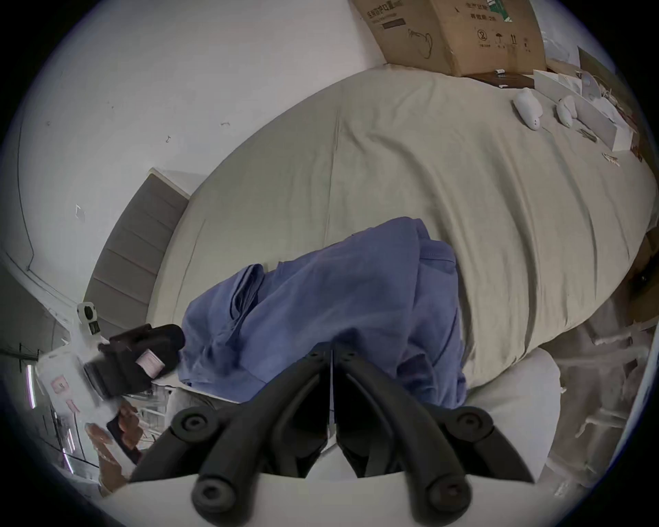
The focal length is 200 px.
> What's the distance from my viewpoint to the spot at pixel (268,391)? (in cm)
6.0
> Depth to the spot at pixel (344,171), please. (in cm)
28.6
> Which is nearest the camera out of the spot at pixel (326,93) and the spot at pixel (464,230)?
spot at pixel (464,230)
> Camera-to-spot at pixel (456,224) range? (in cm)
16.6
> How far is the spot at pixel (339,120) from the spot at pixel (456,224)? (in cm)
40.9
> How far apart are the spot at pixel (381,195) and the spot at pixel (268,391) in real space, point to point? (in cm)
23.2
